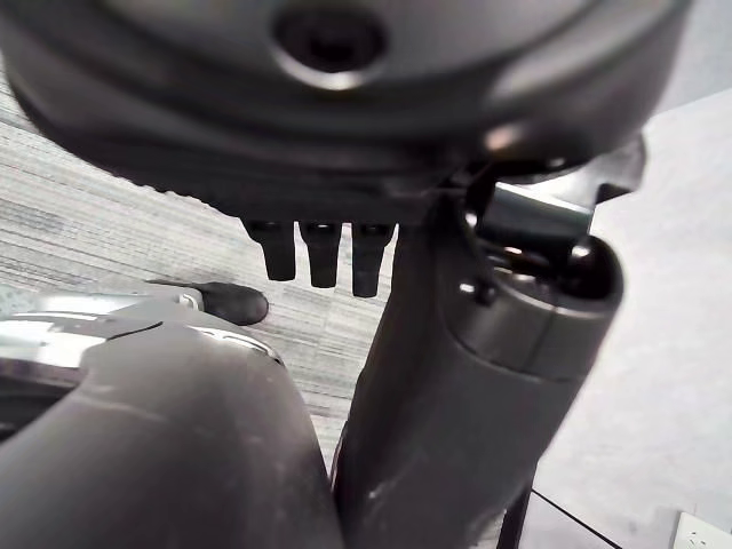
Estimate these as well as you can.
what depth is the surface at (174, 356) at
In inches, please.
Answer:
5.1 inches.
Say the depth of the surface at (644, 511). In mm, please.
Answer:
573 millimeters.
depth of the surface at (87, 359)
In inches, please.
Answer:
4.0 inches.
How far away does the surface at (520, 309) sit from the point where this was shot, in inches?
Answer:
1.9 inches.
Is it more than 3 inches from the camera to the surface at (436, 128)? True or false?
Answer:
False.
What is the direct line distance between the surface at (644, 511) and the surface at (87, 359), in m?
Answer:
0.808 meters.
